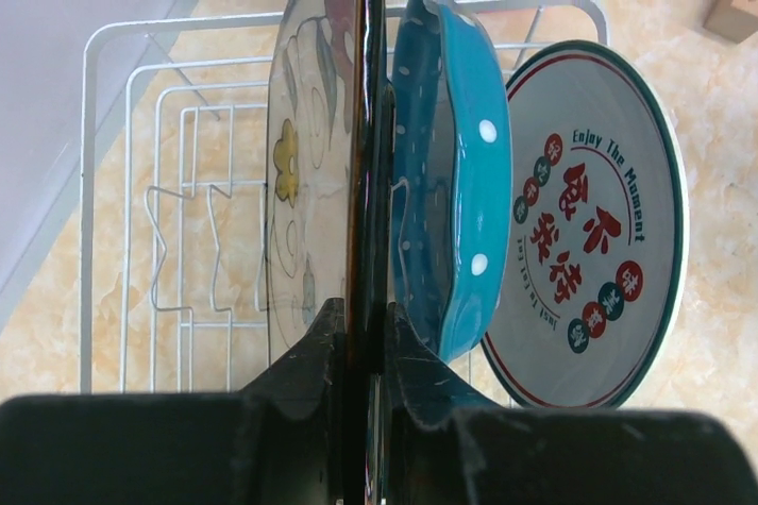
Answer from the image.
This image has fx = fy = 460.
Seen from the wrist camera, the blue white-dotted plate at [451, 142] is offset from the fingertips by 3 centimeters right.
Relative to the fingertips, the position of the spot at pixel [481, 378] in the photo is lower.
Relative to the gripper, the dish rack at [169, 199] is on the left.
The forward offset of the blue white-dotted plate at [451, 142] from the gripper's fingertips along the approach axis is 6 centimeters.
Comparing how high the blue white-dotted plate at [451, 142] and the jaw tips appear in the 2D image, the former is higher.
